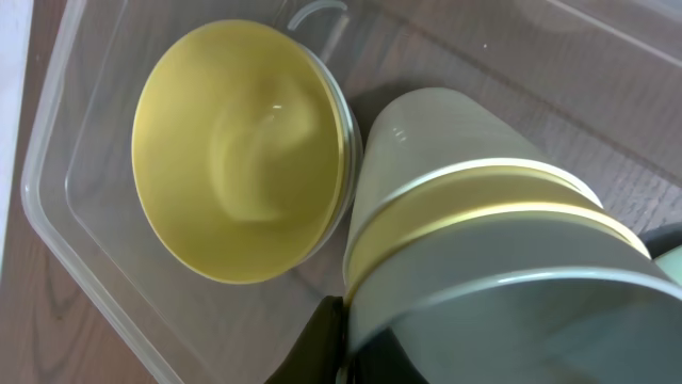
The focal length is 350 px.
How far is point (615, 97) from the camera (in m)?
0.152
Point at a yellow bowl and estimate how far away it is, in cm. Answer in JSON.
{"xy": [238, 133], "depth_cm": 21.1}
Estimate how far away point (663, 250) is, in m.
0.150
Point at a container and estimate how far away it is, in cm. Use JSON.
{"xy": [579, 83], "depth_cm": 15.7}
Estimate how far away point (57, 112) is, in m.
0.309
